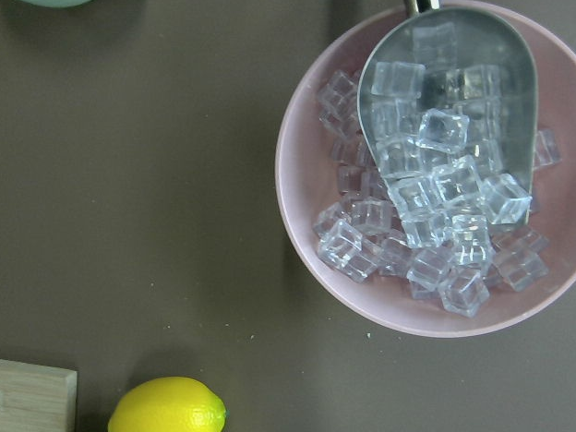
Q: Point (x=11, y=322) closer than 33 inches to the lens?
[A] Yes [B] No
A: [A]
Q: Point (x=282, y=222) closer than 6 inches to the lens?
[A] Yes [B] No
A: [B]
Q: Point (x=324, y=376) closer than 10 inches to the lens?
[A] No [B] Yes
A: [A]
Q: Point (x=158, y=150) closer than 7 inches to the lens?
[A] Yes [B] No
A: [B]
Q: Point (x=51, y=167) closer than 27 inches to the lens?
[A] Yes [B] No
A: [A]
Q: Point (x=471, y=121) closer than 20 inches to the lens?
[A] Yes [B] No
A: [A]
